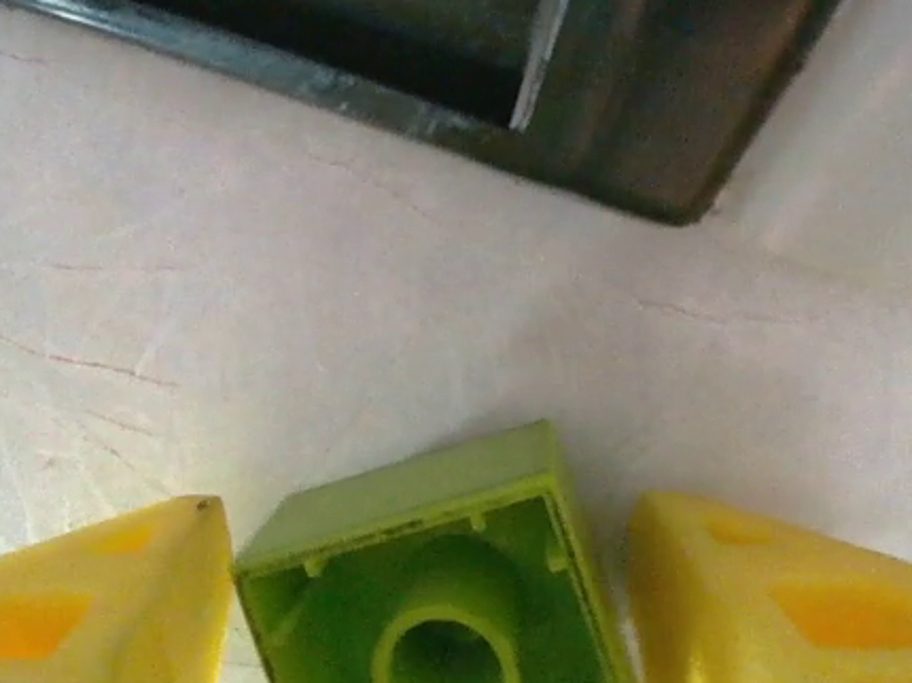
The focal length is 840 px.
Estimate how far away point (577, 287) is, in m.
0.09
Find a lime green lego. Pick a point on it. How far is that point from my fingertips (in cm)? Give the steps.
Where the fingertips would meet: at (425, 537), depth ≈ 9.3 cm
Lime green lego: at (425, 592), depth ≈ 7.9 cm
Ahead = object depth - fingertip depth = 7.9 - 9.3 = -1.4 cm
Right of the fingertips ≈ 0.0 cm
Down from the fingertips ≈ 0.0 cm
Total distance = sqrt(ahead^2 + right^2 + down^2) = sqrt((-1.4)^2 + 0.0^2 + 0.0^2) = 1.4 cm
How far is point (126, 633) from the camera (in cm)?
6.4
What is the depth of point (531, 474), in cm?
7.7
